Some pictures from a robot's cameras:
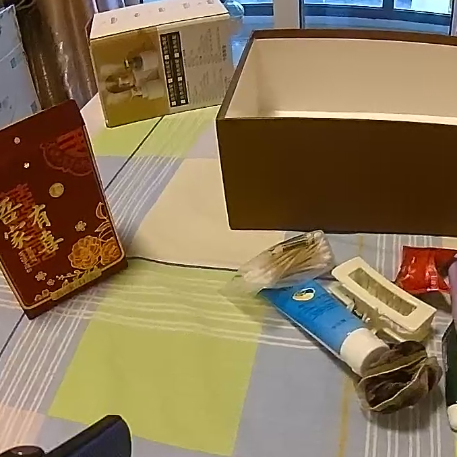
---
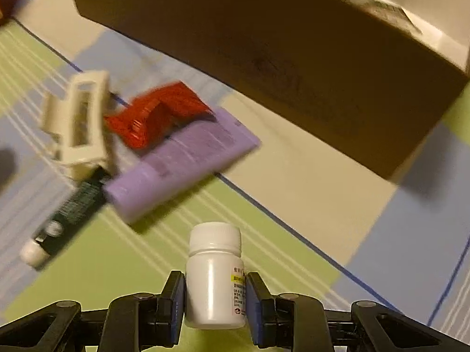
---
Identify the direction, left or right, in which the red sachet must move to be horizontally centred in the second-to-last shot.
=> Left.
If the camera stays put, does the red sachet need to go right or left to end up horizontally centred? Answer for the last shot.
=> Right.
